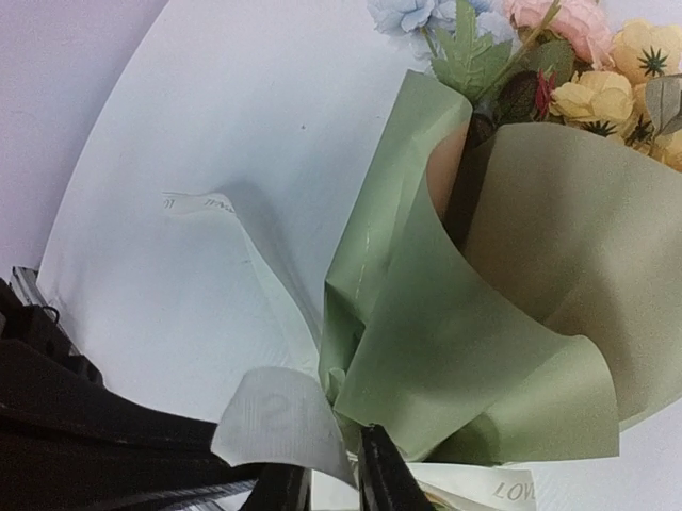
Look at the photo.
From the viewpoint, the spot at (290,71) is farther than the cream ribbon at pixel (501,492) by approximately 165 millimeters.
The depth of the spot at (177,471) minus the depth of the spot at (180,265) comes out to -245 millimeters.
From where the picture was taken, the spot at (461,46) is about 178 millimeters away.
